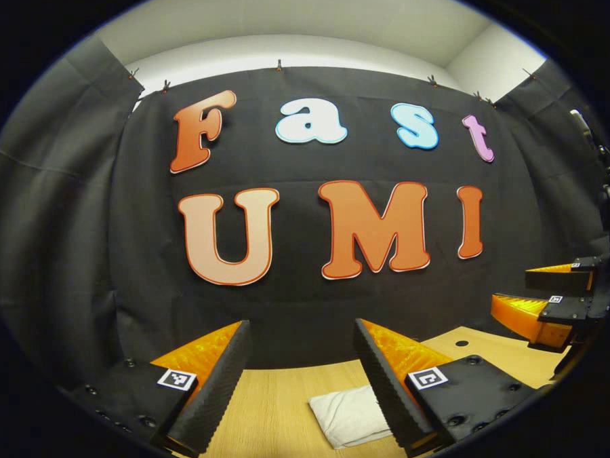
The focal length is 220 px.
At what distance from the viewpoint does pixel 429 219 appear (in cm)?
68.6

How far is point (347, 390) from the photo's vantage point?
0.483 meters

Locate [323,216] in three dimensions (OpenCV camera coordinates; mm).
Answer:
(58, -43, 671)

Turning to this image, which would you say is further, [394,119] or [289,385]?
[394,119]

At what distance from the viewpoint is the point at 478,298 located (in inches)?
28.00

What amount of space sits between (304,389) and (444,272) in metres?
0.692

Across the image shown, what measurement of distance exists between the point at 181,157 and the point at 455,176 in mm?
1043

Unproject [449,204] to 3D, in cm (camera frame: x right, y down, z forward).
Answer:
(54.6, -10.6, 68.8)

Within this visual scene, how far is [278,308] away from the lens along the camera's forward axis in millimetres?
654

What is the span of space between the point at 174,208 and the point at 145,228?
14.1 centimetres

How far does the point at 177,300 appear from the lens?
62.3cm

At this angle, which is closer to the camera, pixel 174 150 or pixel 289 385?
pixel 289 385

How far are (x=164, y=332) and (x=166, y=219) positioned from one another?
46.3 cm

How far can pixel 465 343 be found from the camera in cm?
58.9

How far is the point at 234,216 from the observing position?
65.8 centimetres

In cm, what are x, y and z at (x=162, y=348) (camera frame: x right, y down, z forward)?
(-51.8, 49.2, 54.6)

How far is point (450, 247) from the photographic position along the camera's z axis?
0.688 m

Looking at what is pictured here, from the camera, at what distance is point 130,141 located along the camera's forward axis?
0.611 metres

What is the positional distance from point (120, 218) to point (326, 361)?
3.198ft

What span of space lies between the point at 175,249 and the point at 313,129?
0.663 m
